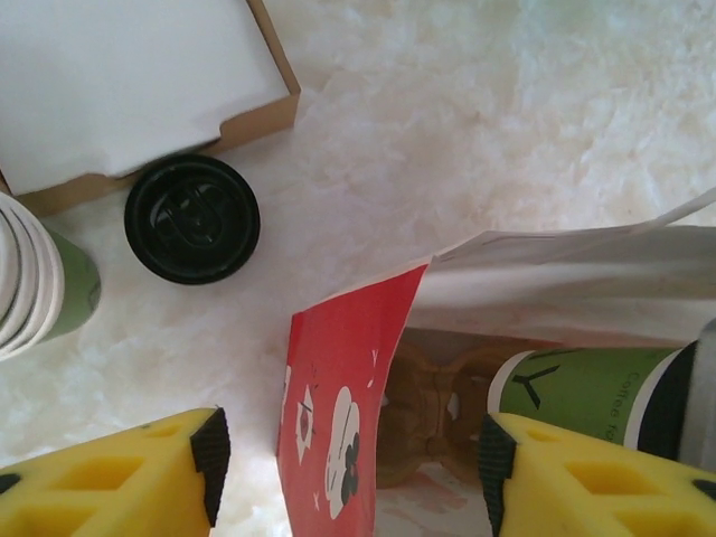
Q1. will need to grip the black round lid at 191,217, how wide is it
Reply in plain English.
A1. The black round lid at 191,217: about 9.0 cm.

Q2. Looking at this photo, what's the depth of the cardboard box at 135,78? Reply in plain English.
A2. Its depth is about 30.8 cm.

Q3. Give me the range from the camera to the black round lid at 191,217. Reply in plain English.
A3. It's 31.6 cm away.

